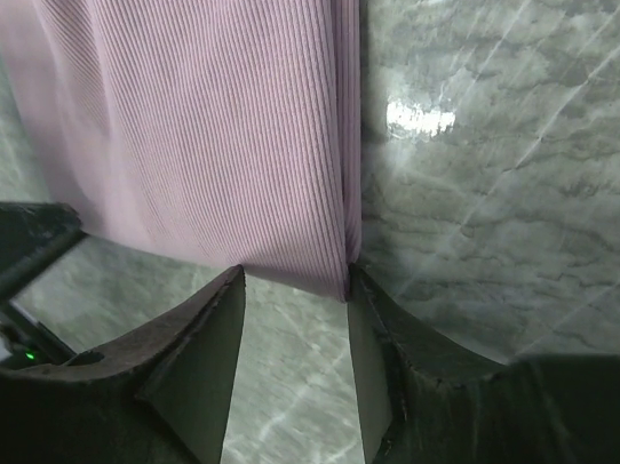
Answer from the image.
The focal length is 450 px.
[request] Depth comparison between pixel (546, 76) and pixel (386, 233): which is farther? Tell me briefly.
[reply] Pixel (386, 233), I'd say.
[request] Depth comparison between pixel (556, 13) and pixel (203, 303): which is farther? Tell me briefly.
[reply] Pixel (203, 303), I'd say.
[request] Depth comparison between pixel (419, 112) and pixel (550, 78): which is farther? Tell me briefly.
[reply] Pixel (419, 112), I'd say.
[request] Now find how far pixel (550, 78) is from pixel (419, 112). Measure in mm. Tell me briefly.
[reply] About 31 mm, straight-line.
